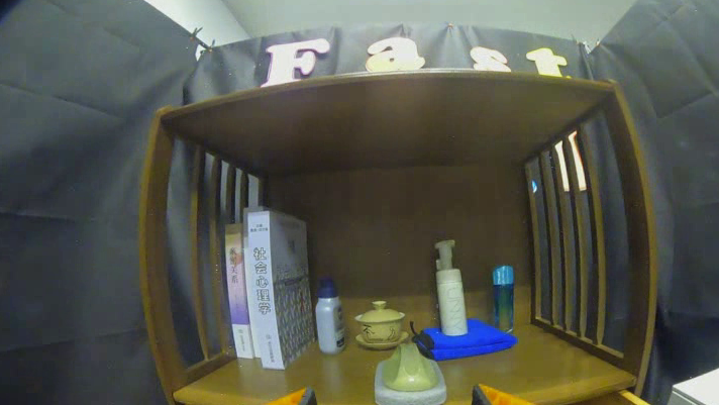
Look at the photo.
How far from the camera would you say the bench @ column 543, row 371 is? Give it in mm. Approximately 307 millimetres.
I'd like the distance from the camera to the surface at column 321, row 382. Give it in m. Looks like 0.352 metres.
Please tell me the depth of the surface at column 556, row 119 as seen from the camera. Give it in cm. The depth is 40.1 centimetres.
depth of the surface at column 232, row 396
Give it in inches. The camera is 11.9 inches from the surface at column 232, row 396.
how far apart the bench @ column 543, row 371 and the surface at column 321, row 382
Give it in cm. Around 28.2 centimetres.
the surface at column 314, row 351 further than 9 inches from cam yes
